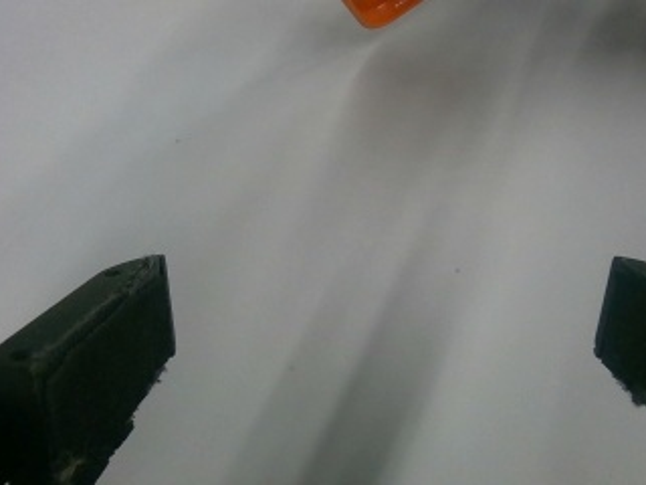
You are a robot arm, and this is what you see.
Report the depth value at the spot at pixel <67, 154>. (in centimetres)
18.1
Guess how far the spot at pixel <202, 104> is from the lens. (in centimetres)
19.4
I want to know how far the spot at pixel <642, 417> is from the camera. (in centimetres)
15.3
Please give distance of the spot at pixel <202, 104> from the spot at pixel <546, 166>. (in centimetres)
15.5
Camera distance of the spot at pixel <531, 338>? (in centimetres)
16.2
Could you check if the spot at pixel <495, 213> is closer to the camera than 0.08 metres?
no
